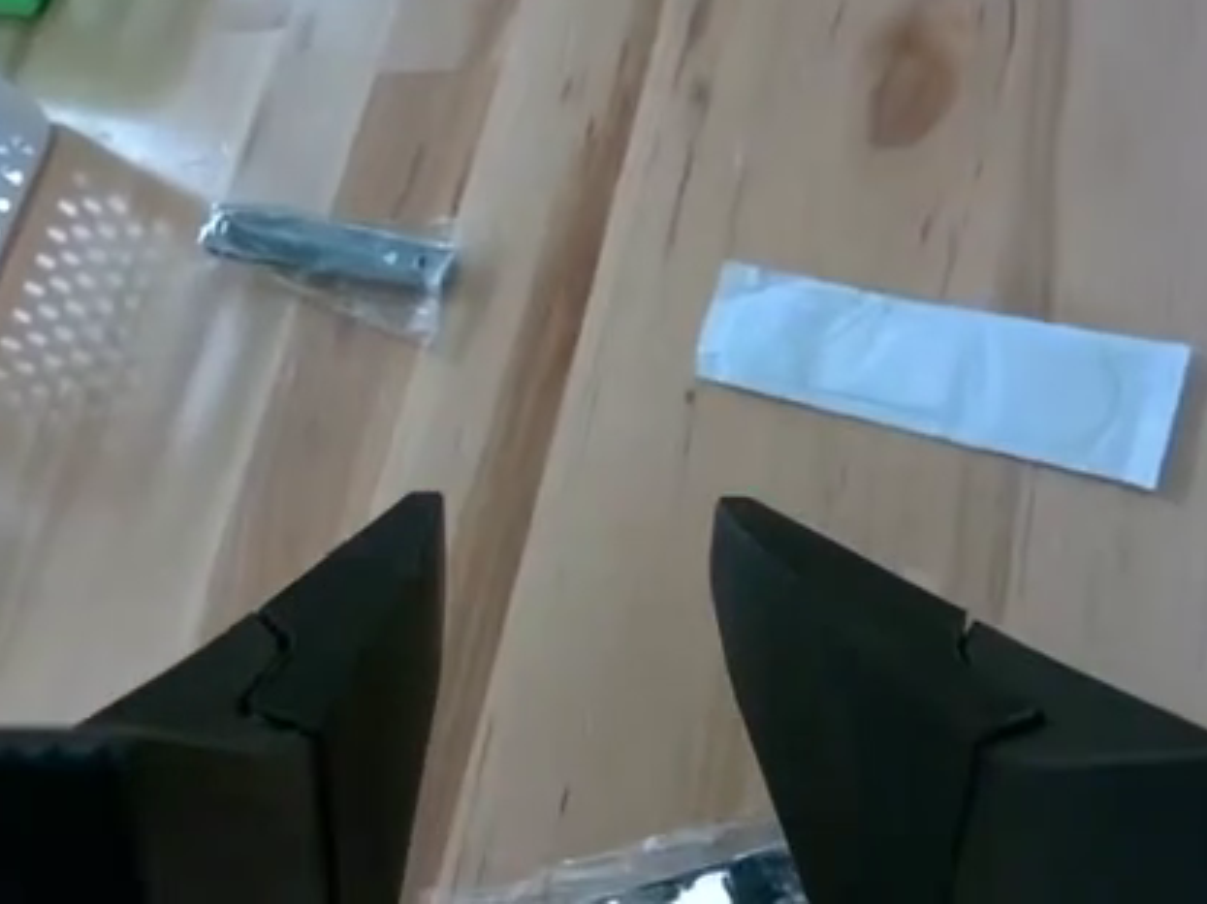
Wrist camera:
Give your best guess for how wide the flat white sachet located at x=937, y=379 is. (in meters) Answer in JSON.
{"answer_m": 0.028}
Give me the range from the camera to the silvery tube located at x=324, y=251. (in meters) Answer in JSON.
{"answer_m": 0.259}
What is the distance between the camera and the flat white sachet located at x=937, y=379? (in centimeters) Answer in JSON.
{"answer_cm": 19.1}
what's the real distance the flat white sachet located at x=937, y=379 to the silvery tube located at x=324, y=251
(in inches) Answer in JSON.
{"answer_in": 6.2}
